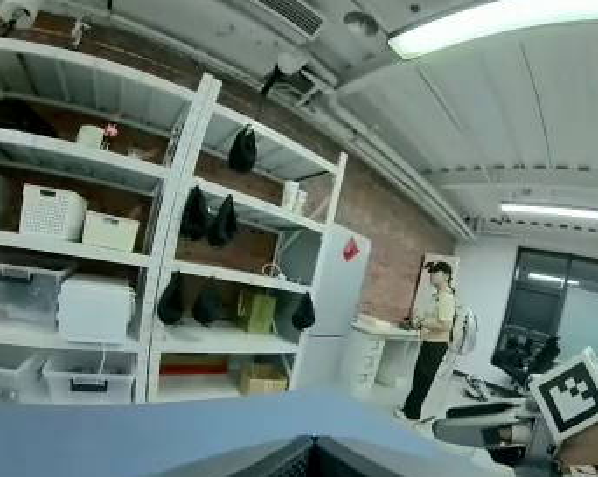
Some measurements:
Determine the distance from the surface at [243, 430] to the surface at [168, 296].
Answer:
Somewhere around 36.4 in.
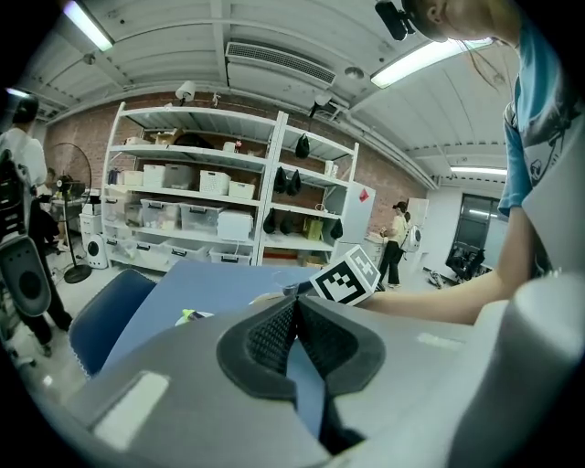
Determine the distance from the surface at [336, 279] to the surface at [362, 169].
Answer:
Somewhere around 109.1 in.
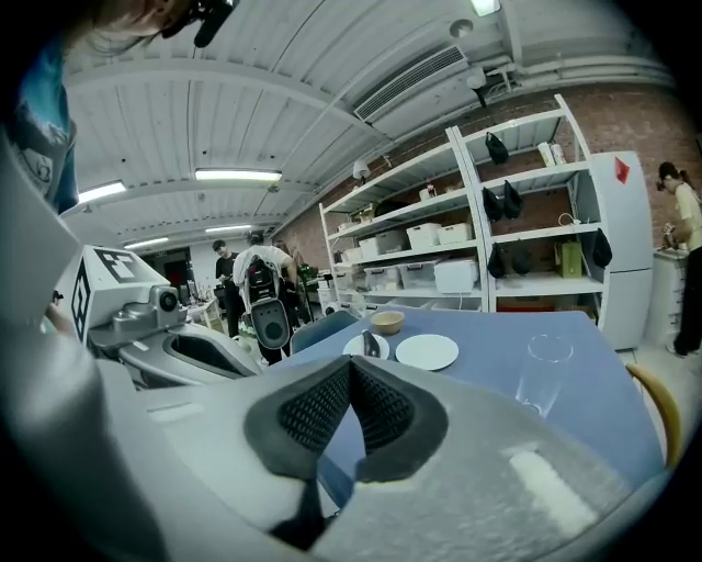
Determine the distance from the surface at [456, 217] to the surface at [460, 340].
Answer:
Somewhere around 70.7 in.
